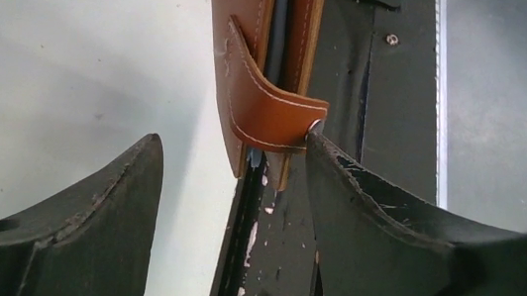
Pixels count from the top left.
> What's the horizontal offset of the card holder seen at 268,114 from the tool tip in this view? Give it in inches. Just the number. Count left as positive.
-0.4
